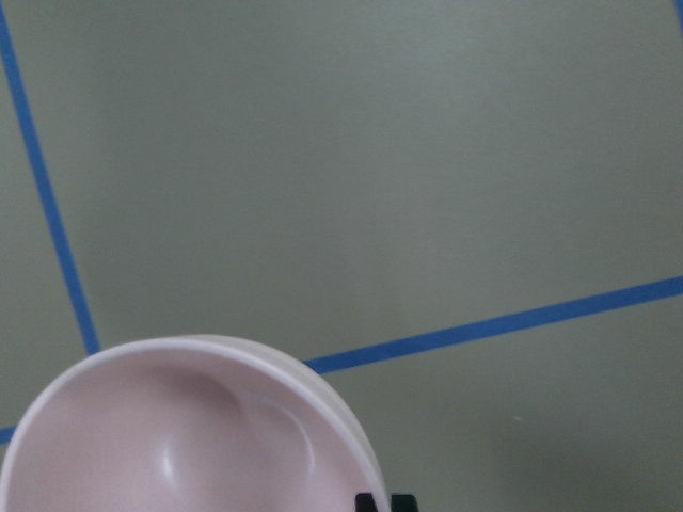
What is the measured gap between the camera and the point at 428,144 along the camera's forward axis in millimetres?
287

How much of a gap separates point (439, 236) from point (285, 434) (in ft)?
0.483

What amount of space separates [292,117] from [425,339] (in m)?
0.155

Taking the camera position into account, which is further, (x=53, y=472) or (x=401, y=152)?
(x=401, y=152)

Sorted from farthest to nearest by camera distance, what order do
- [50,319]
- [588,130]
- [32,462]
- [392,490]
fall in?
[50,319] → [392,490] → [588,130] → [32,462]

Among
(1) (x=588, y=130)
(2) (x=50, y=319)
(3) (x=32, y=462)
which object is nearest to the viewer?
(3) (x=32, y=462)

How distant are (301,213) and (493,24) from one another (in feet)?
0.508

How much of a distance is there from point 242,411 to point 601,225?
21.8 cm

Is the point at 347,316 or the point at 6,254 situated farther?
the point at 6,254

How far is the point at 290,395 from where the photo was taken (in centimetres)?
18.8

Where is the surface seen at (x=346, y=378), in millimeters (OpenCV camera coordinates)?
(3, 76, 300)

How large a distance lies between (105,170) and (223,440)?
201 mm

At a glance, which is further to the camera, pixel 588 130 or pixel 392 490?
pixel 392 490

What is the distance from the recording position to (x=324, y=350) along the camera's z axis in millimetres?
301

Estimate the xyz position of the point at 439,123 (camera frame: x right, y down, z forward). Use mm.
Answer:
(57, -76, 286)

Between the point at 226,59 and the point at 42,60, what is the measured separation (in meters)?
0.124

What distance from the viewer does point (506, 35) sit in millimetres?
279

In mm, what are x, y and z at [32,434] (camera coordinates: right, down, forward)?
(-105, 62, 167)

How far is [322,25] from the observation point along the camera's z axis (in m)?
0.292

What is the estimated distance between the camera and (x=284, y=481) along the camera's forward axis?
0.198 m

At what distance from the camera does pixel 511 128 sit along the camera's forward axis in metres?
0.281

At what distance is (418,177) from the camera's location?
0.289 meters

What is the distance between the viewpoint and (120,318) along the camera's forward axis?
0.317 m
